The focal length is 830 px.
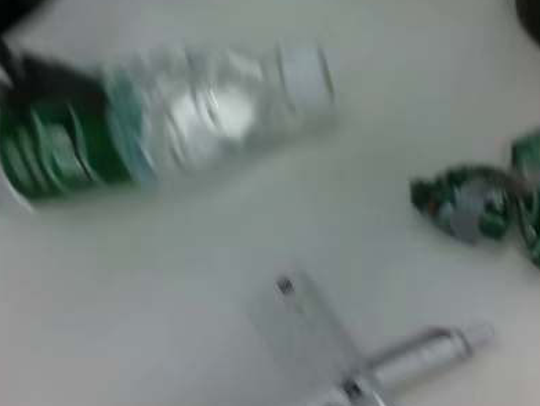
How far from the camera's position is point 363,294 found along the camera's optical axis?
35.0cm

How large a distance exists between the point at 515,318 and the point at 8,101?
237 millimetres

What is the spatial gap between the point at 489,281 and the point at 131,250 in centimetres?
16.4

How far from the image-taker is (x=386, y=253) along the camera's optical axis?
1.170 feet

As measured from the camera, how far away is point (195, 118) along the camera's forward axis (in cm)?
37.2

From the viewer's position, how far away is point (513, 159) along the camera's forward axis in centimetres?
35.2

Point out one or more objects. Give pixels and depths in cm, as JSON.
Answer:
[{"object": "bottle", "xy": [136, 126], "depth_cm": 37.4}]

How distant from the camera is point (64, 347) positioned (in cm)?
38.0

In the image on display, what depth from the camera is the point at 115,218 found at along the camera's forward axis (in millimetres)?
409

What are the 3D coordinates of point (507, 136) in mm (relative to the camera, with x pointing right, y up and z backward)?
(105, 30, -368)

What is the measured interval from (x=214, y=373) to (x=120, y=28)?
224 mm

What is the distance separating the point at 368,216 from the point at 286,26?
12.9 centimetres

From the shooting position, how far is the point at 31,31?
1.656 ft

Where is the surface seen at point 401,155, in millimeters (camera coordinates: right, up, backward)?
(60, 22, -379)

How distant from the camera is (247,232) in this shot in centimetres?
38.2

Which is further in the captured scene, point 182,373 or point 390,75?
point 390,75
